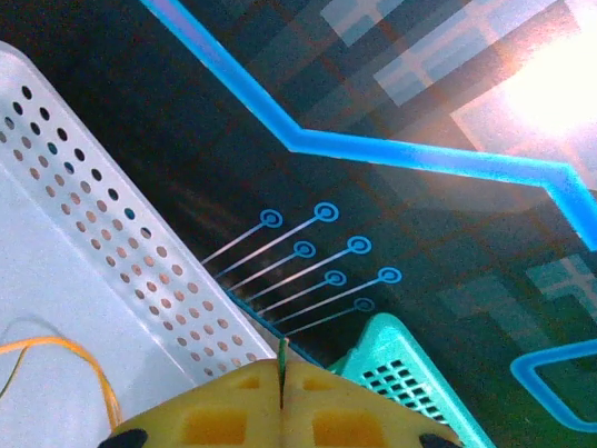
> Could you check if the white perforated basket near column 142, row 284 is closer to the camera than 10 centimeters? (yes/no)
No
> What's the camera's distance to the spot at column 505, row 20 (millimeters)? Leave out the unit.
203
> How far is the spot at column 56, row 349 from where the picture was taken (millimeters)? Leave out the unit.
252
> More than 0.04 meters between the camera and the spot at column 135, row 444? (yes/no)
Yes
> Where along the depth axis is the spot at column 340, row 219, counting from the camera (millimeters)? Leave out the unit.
307
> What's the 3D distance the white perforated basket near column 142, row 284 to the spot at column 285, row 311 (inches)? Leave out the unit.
5.9
